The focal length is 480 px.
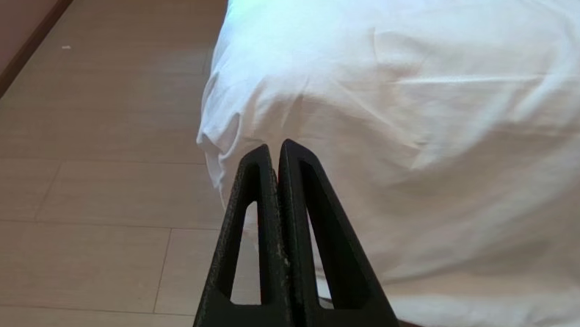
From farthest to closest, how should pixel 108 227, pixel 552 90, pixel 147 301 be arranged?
1. pixel 108 227
2. pixel 147 301
3. pixel 552 90

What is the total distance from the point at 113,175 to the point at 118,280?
0.949 ft

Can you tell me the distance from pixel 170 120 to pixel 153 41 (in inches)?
16.70

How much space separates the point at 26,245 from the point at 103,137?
1.138 feet

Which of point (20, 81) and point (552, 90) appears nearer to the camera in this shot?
point (552, 90)

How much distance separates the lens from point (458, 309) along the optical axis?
50.1 cm

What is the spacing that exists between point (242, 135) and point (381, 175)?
124mm

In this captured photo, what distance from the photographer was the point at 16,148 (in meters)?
1.099

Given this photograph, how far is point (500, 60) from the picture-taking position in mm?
404

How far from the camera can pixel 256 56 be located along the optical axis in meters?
0.405

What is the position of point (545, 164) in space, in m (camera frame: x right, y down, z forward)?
(0.208, 0.002, 0.418)

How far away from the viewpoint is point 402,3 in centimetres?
43.9

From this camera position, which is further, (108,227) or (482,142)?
(108,227)

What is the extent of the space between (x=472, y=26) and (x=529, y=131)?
9.8cm

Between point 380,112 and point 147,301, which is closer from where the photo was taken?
point 380,112

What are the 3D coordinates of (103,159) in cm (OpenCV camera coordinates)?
(-44.3, -0.9, 108.7)

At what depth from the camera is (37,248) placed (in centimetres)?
88.9

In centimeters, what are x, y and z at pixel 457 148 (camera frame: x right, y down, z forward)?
(13.6, -1.2, 40.9)

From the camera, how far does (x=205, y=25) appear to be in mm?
1586

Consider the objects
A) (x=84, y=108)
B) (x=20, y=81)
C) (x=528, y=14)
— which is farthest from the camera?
(x=20, y=81)

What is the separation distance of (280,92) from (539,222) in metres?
0.260

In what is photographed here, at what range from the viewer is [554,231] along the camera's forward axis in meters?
0.457

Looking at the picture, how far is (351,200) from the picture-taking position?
0.438m
